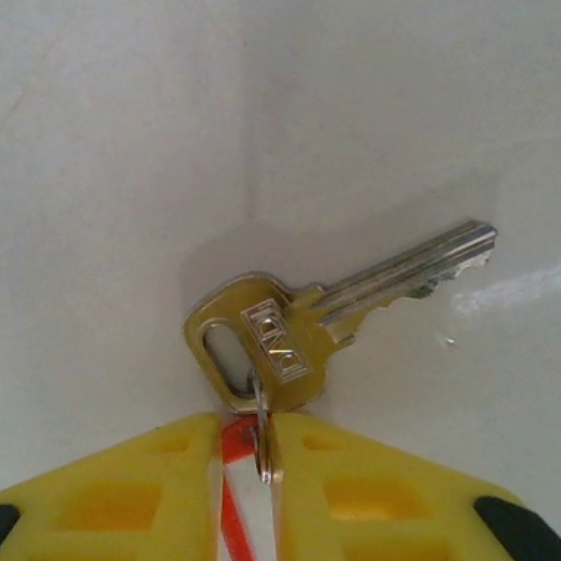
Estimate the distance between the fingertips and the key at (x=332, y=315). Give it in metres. Around 0.025 m to the key at (x=332, y=315).
